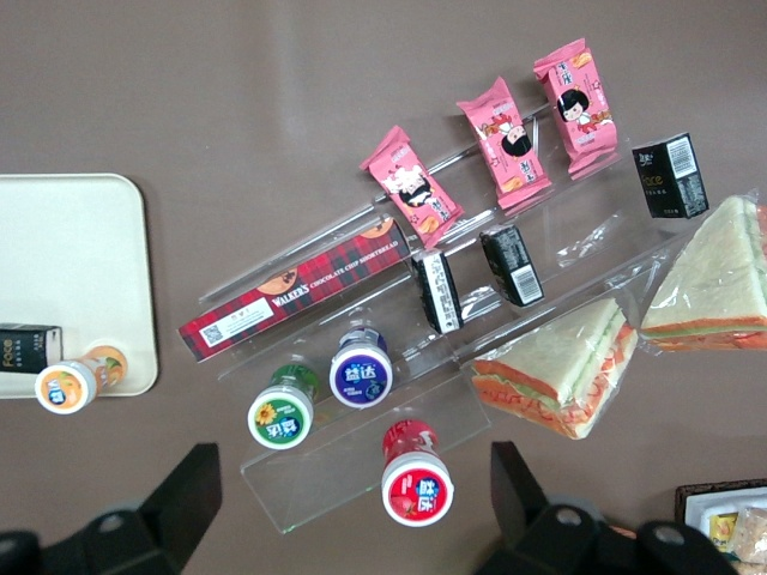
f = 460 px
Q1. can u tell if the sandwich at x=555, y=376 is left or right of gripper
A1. Right.

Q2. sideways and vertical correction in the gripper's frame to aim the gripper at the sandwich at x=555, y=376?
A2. Right 13.0 cm / down 3.4 cm.

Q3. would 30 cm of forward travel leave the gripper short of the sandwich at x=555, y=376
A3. Nope.

